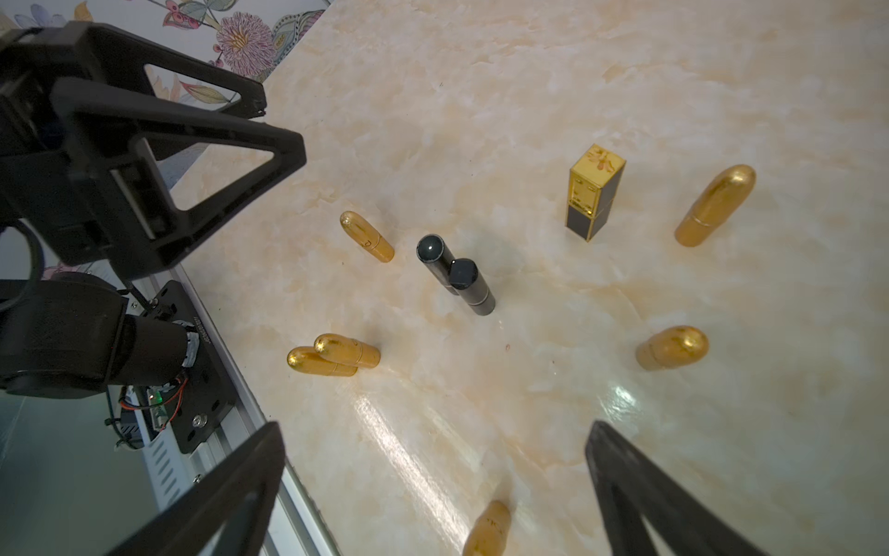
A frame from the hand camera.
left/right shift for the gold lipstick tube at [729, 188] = right: 0.162 m
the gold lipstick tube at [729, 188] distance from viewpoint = 0.171 m
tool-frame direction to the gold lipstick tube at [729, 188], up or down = up
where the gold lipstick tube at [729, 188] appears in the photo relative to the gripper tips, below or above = above
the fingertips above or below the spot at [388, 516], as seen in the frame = above
